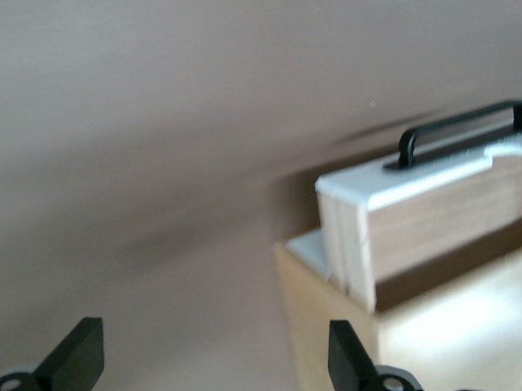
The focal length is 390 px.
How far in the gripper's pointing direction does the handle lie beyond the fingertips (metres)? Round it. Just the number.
0.26

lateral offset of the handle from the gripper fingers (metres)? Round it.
right by 0.31

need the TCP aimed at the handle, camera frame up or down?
up

